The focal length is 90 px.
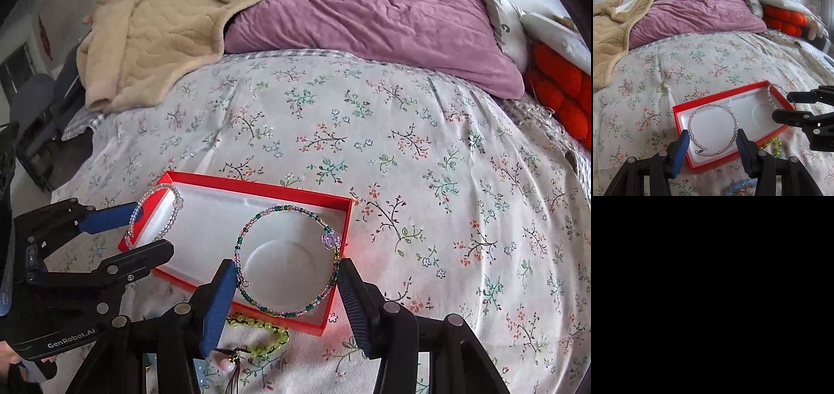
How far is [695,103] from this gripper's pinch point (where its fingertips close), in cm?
5.4

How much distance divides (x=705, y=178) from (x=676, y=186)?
0.148ft

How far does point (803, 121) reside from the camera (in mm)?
84

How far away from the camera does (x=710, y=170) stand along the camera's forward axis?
0.144 metres

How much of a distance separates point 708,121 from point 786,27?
862 millimetres

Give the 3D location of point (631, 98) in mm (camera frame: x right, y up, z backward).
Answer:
(-215, 9, -230)

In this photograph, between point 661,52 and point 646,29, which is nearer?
point 661,52

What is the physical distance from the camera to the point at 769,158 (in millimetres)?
66

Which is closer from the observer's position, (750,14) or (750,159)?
(750,159)

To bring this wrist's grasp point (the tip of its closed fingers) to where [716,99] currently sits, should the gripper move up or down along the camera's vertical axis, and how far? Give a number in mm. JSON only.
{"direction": "up", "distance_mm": 38}

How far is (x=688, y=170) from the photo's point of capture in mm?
142

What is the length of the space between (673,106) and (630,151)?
129 mm

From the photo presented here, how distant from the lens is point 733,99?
18.5 centimetres

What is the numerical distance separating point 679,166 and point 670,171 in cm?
1.4

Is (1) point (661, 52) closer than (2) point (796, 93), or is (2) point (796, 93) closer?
(2) point (796, 93)

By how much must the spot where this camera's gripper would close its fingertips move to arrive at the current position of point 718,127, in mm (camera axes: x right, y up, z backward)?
(7, -3, -25)

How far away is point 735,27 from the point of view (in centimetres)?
50.2

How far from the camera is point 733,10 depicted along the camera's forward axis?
0.469 m

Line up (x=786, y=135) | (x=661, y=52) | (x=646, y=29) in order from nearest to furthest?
(x=786, y=135), (x=661, y=52), (x=646, y=29)

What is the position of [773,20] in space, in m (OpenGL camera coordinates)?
(0.445, 0.600, -0.562)

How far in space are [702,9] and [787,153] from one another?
0.662 meters

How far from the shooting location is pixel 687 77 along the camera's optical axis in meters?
0.267

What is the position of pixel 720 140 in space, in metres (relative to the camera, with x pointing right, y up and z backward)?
(0.010, -0.052, -0.142)

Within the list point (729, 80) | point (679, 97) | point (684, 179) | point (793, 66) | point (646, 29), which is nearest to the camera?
point (684, 179)

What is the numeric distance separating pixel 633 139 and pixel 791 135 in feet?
1.010

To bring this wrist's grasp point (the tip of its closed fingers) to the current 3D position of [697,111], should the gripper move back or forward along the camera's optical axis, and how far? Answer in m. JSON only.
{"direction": "forward", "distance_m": 0.037}

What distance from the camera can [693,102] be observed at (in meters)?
0.163
